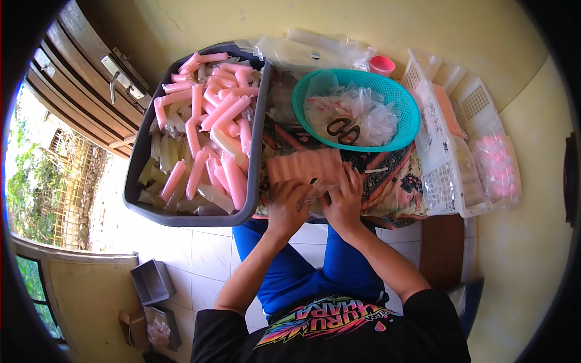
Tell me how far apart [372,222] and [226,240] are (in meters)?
0.914

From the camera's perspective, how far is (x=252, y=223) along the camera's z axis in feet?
1.942

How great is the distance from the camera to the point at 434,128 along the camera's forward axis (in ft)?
1.119

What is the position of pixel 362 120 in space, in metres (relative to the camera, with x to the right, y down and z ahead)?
(0.176, -0.151, 0.440)

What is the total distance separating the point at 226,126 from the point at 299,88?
0.194 meters

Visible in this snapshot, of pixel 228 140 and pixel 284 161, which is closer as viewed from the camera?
pixel 228 140

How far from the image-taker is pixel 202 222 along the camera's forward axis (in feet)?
0.937

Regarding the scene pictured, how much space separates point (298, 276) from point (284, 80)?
1.959 ft

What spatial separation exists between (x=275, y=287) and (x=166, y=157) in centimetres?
47.1

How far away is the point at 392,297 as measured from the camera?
44.8cm

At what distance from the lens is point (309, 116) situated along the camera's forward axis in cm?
44.5

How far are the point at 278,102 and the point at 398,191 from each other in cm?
39.4

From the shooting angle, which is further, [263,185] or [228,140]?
[263,185]

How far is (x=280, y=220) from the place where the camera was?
368 mm

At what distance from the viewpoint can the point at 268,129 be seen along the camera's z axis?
489 mm

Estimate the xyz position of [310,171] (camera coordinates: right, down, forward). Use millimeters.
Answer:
(38, -18, 431)

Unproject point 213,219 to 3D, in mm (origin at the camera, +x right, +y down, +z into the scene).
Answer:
(-134, 66, 288)

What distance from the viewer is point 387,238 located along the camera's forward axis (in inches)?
41.35

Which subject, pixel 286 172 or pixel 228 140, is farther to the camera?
pixel 286 172

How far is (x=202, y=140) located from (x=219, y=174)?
130 mm

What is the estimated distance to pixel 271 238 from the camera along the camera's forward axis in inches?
15.10
